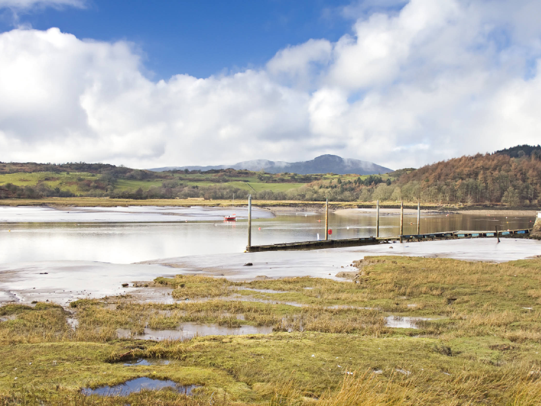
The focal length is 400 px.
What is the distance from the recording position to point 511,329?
397 inches

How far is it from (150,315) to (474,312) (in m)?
9.45

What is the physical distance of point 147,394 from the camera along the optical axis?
5258 mm

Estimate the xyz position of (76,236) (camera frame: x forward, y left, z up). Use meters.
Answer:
(42.19, 20.71, -3.61)

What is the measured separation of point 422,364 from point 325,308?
217 inches

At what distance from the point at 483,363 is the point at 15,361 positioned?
814 cm

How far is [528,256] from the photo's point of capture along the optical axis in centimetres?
2843

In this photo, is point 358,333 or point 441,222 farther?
point 441,222

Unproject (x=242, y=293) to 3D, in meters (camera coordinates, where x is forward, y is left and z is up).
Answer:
(15.89, 1.10, -3.56)

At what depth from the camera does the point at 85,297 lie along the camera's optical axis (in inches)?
593

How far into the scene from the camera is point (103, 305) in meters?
13.2

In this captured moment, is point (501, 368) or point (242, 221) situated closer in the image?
point (501, 368)

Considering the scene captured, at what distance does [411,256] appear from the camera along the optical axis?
29571 millimetres

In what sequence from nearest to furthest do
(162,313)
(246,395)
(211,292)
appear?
(246,395)
(162,313)
(211,292)

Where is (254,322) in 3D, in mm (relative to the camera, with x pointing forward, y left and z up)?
(10865, 441, -3230)

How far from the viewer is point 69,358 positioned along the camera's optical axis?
6.87 meters

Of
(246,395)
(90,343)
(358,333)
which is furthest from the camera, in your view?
(358,333)

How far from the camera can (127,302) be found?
44.6ft

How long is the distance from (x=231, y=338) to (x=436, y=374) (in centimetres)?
406

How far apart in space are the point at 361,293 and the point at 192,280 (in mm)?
7901

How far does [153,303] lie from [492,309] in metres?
10.7

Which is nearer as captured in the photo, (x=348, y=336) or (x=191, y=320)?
(x=348, y=336)

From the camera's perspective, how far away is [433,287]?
634 inches
